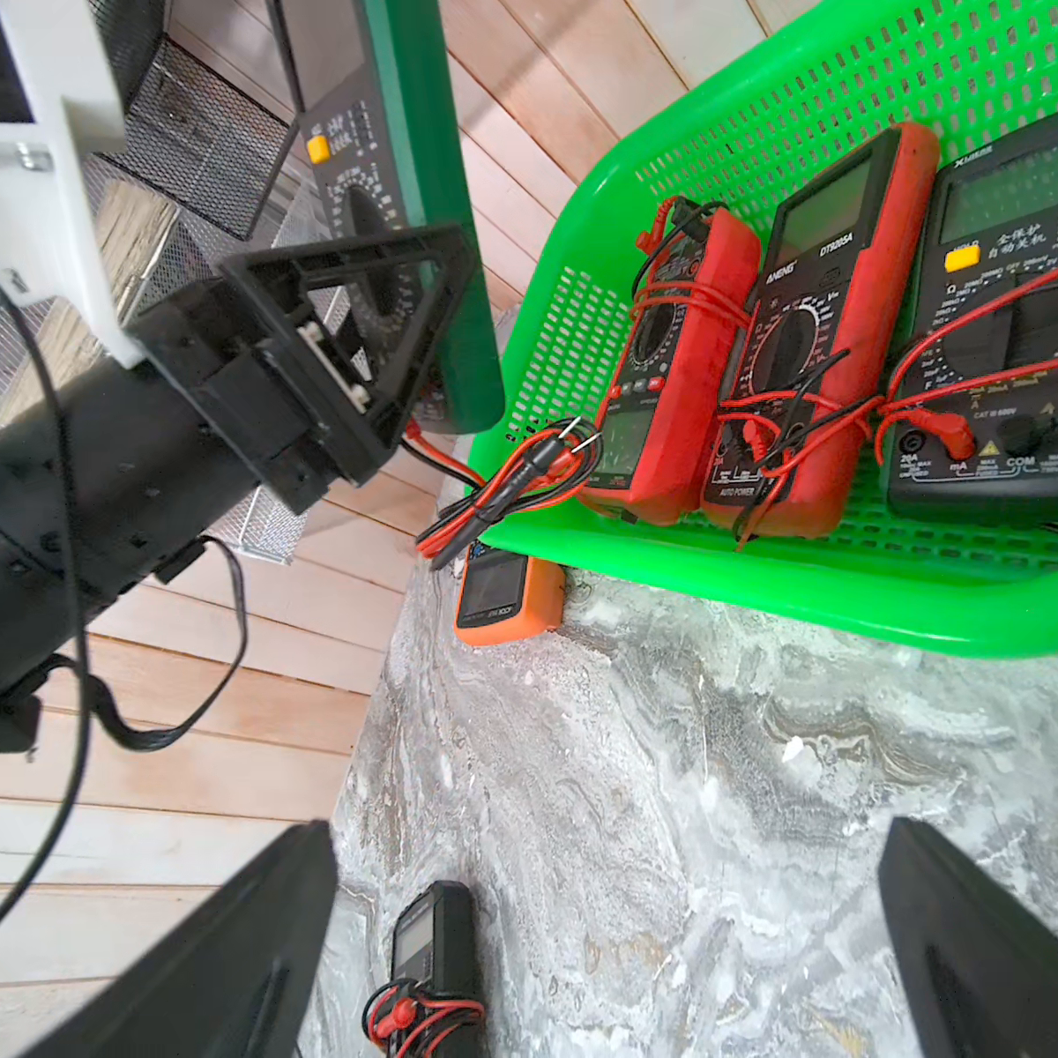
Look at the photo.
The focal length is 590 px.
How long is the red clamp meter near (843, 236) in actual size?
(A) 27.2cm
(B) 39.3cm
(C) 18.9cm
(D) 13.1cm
C
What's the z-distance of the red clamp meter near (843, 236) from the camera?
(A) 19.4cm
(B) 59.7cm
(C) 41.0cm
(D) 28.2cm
D
